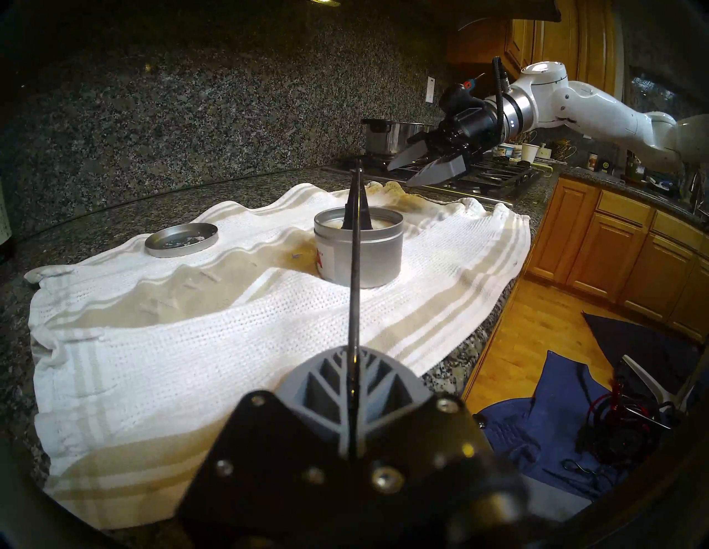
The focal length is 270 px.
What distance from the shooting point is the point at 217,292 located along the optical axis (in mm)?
212

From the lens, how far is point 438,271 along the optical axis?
260mm

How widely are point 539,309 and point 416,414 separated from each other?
1.96 meters

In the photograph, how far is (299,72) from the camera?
647 mm

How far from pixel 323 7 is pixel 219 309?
861 millimetres

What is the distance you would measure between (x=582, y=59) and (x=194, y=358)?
257.4cm

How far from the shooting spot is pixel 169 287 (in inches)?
8.59

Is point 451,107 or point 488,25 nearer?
point 451,107

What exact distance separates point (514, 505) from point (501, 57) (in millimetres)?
1579

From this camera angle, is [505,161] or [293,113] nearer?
[293,113]

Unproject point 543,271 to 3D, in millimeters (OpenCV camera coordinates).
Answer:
(1378, -16, 1828)

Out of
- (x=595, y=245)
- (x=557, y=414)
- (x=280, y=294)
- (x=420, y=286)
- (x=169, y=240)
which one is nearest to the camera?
(x=280, y=294)

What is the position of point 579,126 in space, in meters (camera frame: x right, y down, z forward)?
(0.365, -0.237, 0.360)

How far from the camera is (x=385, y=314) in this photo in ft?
0.63

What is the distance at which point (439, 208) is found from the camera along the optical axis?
0.45 m

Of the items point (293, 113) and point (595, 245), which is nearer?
point (293, 113)

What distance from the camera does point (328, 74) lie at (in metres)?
0.72

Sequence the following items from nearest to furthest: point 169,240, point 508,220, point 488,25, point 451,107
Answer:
point 169,240
point 451,107
point 508,220
point 488,25

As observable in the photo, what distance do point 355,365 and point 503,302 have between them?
0.631 feet

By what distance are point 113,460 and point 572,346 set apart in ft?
6.03

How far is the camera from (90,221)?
37.7cm

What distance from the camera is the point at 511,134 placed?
380 millimetres

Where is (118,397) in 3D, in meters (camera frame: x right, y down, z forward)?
(-0.126, 0.067, 0.120)
